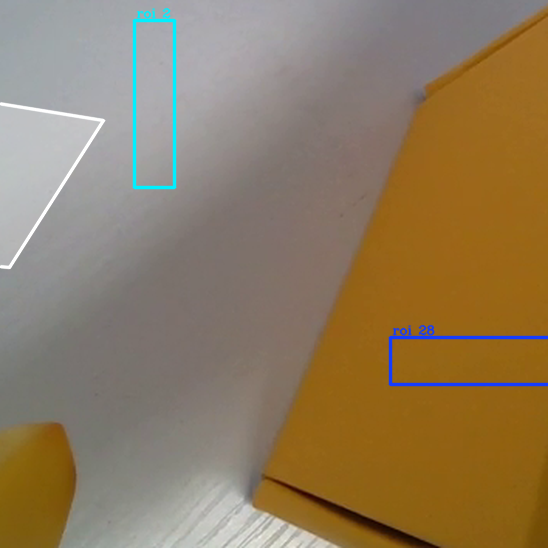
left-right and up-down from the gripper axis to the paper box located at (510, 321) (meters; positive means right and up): (+0.030, +0.008)
